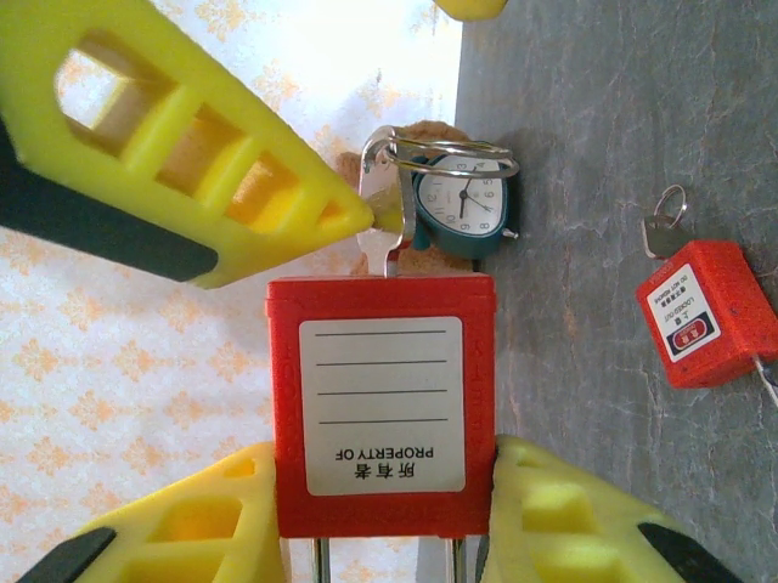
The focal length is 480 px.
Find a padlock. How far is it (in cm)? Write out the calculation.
Pixel: (709, 315)
Edges: (706, 241), (706, 386)
Apparent size = 386 - 241 = 145 px
Actual size ≈ 5.5 cm
Distance from the camera = focal length × actual size / apparent size = 480 × 5.5 / 145 = 18.2 cm
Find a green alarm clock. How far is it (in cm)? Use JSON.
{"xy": [463, 211], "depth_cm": 38.9}
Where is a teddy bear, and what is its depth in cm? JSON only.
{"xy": [430, 261], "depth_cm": 46.2}
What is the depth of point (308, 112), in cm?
58.1
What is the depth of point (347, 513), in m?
0.078
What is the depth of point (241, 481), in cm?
7.4
